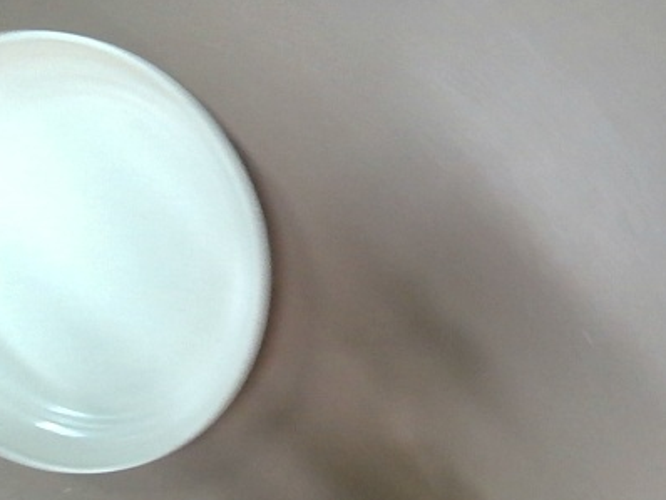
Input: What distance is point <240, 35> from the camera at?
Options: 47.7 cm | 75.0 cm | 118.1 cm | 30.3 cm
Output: 30.3 cm
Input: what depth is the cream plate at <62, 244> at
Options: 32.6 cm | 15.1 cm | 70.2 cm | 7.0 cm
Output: 32.6 cm
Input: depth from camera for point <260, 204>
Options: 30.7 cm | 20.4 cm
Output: 30.7 cm
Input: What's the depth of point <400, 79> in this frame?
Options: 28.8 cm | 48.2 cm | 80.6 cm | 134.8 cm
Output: 28.8 cm
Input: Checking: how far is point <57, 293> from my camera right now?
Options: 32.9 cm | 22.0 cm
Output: 32.9 cm
